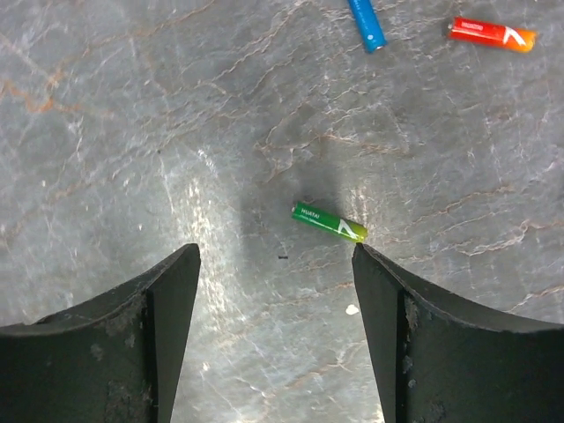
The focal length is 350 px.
Input: How far off is pixel (180, 213) from pixel (414, 50) (centimeters)? A rough figure will do.
Output: 16 centimetres
Input: How far off is pixel (495, 256) from pixel (209, 330) (centimeters)? A rough figure will do.
Output: 18 centimetres
Input: How far off is pixel (492, 72) from pixel (203, 334) (centimeters)? A rough figure will do.
Output: 22 centimetres
